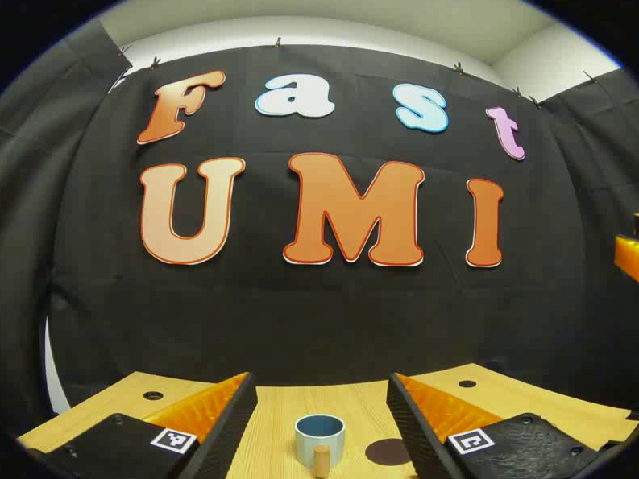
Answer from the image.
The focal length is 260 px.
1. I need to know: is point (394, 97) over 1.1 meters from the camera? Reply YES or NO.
NO
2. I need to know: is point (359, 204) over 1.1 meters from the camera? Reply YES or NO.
NO
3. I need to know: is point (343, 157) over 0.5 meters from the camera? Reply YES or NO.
YES
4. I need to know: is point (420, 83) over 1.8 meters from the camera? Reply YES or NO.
NO
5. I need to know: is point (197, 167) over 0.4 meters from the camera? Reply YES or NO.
YES
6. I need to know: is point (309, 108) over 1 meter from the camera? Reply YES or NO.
NO
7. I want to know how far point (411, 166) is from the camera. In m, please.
0.708 meters
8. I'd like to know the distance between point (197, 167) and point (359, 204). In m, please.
0.478 meters
